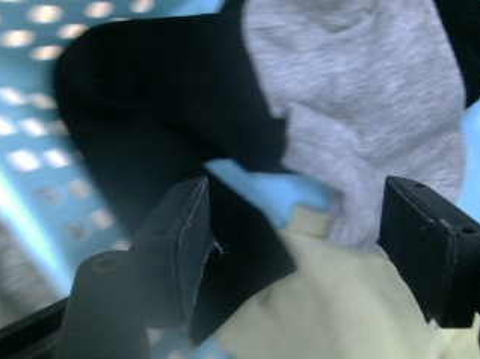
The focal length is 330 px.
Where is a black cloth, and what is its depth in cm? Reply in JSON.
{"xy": [163, 109], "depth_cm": 16.6}
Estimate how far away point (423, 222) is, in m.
0.079
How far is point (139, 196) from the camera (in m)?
0.143
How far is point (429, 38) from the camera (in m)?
0.133
